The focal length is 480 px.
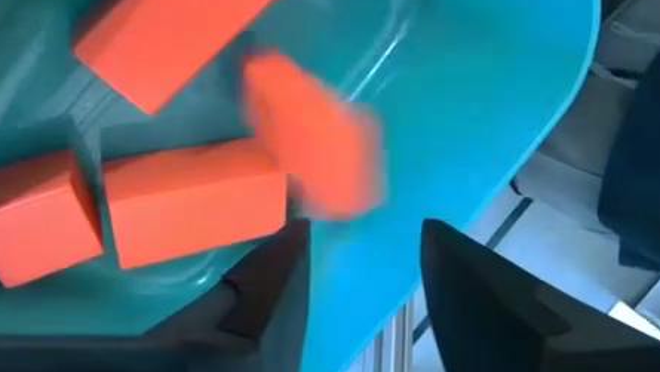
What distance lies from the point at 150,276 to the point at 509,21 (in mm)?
179

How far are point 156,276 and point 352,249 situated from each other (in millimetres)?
88

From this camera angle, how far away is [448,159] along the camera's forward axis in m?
0.186

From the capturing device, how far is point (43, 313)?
0.175m

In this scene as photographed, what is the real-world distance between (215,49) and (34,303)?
11.5 centimetres

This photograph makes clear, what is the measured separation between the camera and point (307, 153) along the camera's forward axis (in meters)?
0.173

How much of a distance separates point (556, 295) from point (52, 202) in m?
0.145

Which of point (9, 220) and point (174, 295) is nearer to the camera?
point (9, 220)

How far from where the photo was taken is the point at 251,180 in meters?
0.174

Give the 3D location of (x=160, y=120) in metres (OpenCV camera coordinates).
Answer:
(-0.065, -0.025, 0.182)

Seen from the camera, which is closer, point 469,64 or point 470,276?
point 470,276

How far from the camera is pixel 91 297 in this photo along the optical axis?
0.644 feet

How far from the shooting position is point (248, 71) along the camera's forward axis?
7.00 inches

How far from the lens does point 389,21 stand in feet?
0.657

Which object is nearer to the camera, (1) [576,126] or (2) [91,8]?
(2) [91,8]

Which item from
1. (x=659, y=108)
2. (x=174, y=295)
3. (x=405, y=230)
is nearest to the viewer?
(x=405, y=230)

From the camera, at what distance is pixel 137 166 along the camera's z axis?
0.571 ft

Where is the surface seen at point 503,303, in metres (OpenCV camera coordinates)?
(0.025, 0.017, 0.070)

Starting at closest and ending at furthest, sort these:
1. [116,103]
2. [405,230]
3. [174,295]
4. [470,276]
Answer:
[470,276], [116,103], [405,230], [174,295]

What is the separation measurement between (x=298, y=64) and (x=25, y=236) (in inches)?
4.50

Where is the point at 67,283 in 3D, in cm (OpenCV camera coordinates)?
(-10.3, 3.8, 19.0)

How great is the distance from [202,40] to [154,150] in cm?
6.3

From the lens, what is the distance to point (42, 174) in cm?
15.3
